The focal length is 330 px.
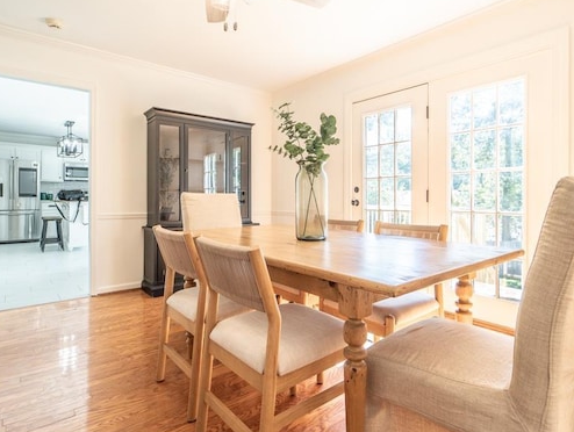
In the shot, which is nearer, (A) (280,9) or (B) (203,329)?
(B) (203,329)

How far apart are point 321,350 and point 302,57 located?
2.99 metres

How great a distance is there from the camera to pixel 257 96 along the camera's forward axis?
4.46 m

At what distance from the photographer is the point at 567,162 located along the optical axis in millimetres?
2050

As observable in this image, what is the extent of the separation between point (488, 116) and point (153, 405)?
2.86 meters

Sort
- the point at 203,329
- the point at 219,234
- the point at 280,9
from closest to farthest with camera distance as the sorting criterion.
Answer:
the point at 203,329, the point at 219,234, the point at 280,9

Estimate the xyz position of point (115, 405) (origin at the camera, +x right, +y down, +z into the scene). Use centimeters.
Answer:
(-80, 89, 166)

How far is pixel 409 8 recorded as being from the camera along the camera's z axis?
7.75 feet

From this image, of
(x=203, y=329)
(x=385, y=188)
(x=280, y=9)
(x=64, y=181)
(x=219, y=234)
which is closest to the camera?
(x=203, y=329)

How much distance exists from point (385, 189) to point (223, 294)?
2380 mm

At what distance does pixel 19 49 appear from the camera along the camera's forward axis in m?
2.97

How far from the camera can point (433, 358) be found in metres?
0.98

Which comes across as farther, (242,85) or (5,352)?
(242,85)

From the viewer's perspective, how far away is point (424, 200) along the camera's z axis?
285 cm

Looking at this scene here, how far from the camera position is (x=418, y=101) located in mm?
2852

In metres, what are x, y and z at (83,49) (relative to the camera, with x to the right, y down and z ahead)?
(-1.93, -1.60, 3.20)

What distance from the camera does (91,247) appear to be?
338 centimetres

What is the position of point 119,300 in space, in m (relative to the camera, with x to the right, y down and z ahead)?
(-1.59, 0.79, 3.29)

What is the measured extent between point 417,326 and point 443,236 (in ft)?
2.45

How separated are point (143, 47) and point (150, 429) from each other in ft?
10.2

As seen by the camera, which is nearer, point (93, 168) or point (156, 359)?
point (156, 359)

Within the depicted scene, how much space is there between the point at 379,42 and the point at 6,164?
317 inches

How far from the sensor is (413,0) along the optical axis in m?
2.26
